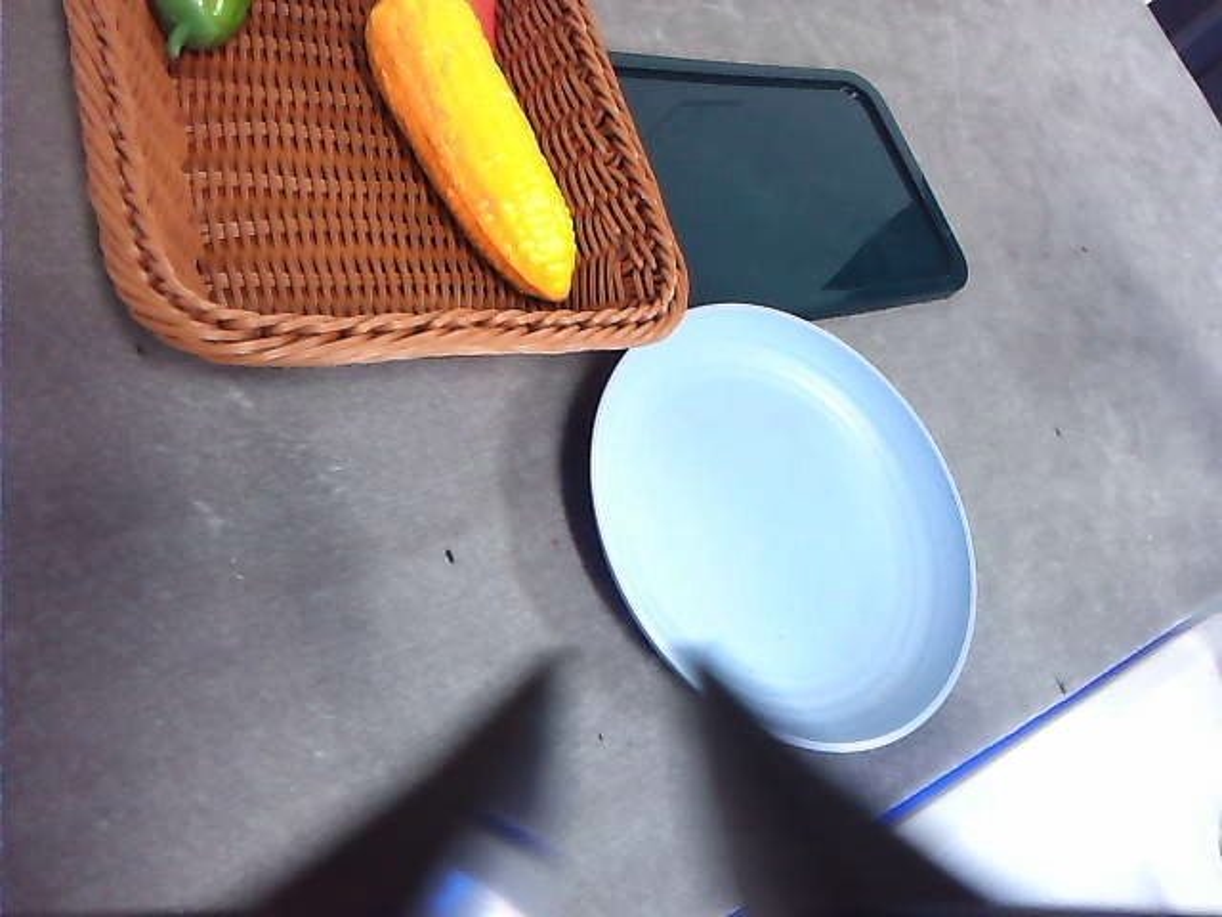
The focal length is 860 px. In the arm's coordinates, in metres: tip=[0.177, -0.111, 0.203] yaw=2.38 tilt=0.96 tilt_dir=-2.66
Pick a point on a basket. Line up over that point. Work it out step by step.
Basket: pixel (384, 331)
Spot straight below the gripper: (371, 835)
Gap right in the picture: about -0.030 m
Gap up in the picture: about 0.133 m
Picture right, in the arm's axes = (cos(yaw), sin(yaw)) = (cos(2.38), sin(2.38)) = (-0.724, 0.690)
Picture up, in the arm's axes = (-sin(yaw), cos(yaw)) = (-0.690, -0.724)
Move = gap right * picture right + gap up * picture up = -0.030 * (-0.724, 0.690) + 0.133 * (-0.690, -0.724) = (-0.070, -0.117) m
Target = tip + move = (0.177, -0.111) + (-0.070, -0.117) = (0.107, -0.228) m
Length of the move = sqrt((-0.070)^2 + (-0.117)^2) = 0.136 m
Lined up already (within 0.02 m)? 0.136 >= 0.02, so no
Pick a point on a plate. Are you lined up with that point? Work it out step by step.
Plate: pixel (778, 522)
Spot straight below the gripper: (371, 835)
Gap right in the picture: about 0.163 m
Gap up in the picture: about 0.140 m
Picture right, in the arm's axes = (cos(yaw), sin(yaw)) = (cos(2.38), sin(2.38)) = (-0.724, 0.690)
Picture up, in the arm's axes = (-sin(yaw), cos(yaw)) = (-0.690, -0.724)
Move = gap right * picture right + gap up * picture up = 0.163 * (-0.724, 0.690) + 0.140 * (-0.690, -0.724) = (-0.215, 0.011) m
Target = tip + move = (0.177, -0.111) + (-0.215, 0.011) = (-0.038, -0.100) m
Length of the move = sqrt((-0.215)^2 + 0.011^2) = 0.215 m
Lined up (within 0.02 m)? 0.215 >= 0.02, so no
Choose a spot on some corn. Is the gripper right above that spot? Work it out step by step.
Corn: pixel (472, 140)
Spot straight below the gripper: (371, 835)
Gap right in the picture: about -0.010 m, after correcting for the viewing angle (in raw pixels, the point is right of the landing spot)
Gap up in the picture: about 0.235 m
Picture right, in the arm's axes = (cos(yaw), sin(yaw)) = (cos(2.38), sin(2.38)) = (-0.724, 0.690)
Picture up, in the arm's axes = (-sin(yaw), cos(yaw)) = (-0.690, -0.724)
Move = gap right * picture right + gap up * picture up = -0.010 * (-0.724, 0.690) + 0.235 * (-0.690, -0.724) = (-0.155, -0.177) m
Target = tip + move = (0.177, -0.111) + (-0.155, -0.177) = (0.022, -0.288) m
Length of the move = sqrt((-0.155)^2 + (-0.177)^2) = 0.235 m
Lined up (within 0.02 m)? 0.235 >= 0.02, so no
